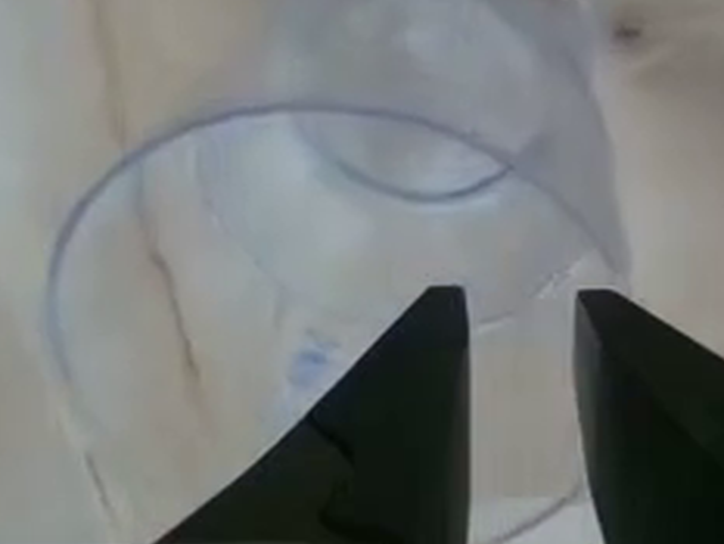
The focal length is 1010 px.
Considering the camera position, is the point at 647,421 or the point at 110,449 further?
the point at 110,449

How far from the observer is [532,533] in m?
0.263

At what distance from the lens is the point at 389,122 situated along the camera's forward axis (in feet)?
0.655

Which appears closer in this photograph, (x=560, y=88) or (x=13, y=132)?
(x=560, y=88)

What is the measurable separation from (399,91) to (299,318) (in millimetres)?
66

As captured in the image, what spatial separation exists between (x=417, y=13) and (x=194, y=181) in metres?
0.064

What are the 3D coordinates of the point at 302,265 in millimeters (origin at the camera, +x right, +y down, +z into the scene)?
(-12, -2, 224)

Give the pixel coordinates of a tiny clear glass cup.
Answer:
[362, 135]

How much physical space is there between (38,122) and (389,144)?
75mm

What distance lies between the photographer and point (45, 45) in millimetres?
206

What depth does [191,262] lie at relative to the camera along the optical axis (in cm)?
23.2

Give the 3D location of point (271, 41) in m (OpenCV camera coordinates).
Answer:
(-0.017, -0.045, 0.195)

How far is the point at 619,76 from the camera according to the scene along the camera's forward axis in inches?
7.30

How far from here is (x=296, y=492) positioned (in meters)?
0.066

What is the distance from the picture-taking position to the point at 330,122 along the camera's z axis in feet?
0.669

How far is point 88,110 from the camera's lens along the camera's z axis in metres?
0.214

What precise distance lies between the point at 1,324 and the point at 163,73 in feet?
0.284

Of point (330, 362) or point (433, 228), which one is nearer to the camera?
point (433, 228)
